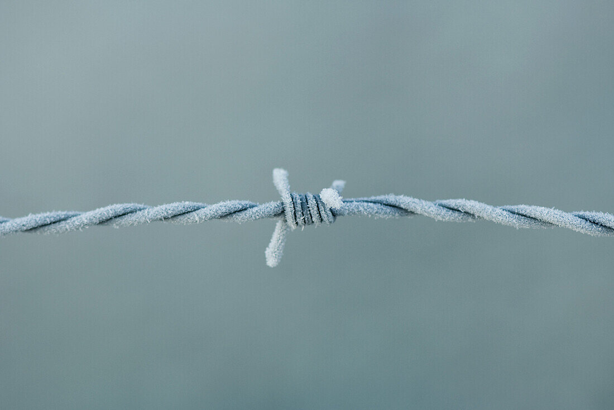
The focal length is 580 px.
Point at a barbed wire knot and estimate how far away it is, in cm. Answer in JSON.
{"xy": [300, 212], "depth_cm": 17.4}
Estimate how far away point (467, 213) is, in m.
0.179
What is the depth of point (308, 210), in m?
0.175
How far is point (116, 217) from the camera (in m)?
0.173
